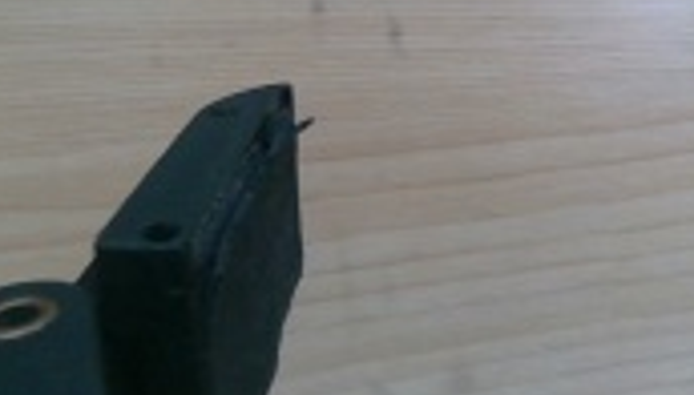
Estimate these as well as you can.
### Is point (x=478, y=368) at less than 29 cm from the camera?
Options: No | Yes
Yes

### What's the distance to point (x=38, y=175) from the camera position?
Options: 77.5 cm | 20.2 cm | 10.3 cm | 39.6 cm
20.2 cm

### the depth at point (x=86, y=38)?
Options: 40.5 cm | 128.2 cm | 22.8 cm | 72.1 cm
22.8 cm

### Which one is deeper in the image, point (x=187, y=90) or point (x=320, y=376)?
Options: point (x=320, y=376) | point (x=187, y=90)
point (x=187, y=90)

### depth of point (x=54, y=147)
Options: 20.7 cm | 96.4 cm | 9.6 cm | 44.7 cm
20.7 cm

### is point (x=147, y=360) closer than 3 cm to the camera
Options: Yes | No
No

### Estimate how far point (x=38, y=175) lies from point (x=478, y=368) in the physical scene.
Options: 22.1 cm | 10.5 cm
10.5 cm

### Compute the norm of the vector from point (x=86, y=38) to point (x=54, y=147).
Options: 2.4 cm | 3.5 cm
3.5 cm

